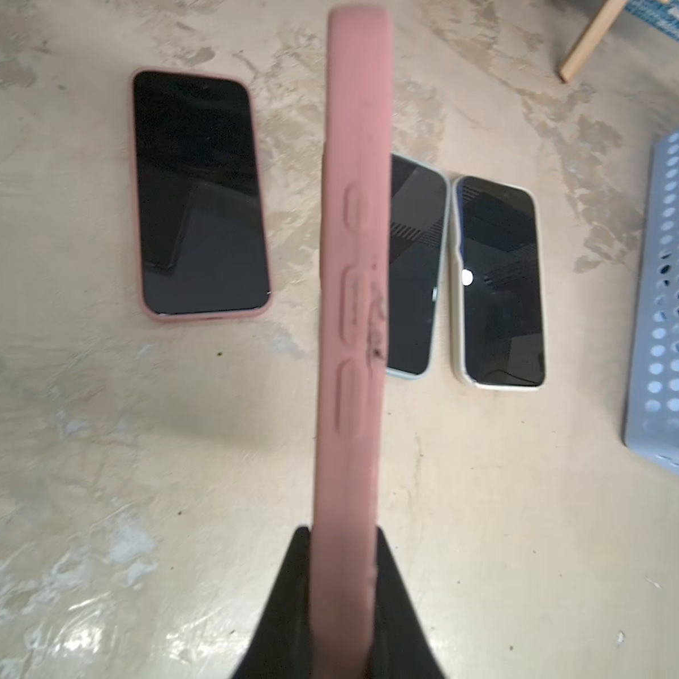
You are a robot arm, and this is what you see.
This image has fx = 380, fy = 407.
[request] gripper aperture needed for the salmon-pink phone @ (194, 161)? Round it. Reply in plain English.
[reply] To fit around the salmon-pink phone @ (194, 161), the fingers should spread 7cm.
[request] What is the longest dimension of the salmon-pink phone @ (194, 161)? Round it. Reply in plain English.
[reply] At full length, the salmon-pink phone @ (194, 161) measures close to 15cm.
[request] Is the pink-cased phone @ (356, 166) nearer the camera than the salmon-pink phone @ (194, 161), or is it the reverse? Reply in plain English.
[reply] In the comparison between the pink-cased phone @ (356, 166) and the salmon-pink phone @ (194, 161), the closer to the camera is the pink-cased phone.
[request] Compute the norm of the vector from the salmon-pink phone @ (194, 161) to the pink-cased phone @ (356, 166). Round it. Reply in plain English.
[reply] The direct distance between the salmon-pink phone @ (194, 161) and the pink-cased phone @ (356, 166) works out to 19cm.
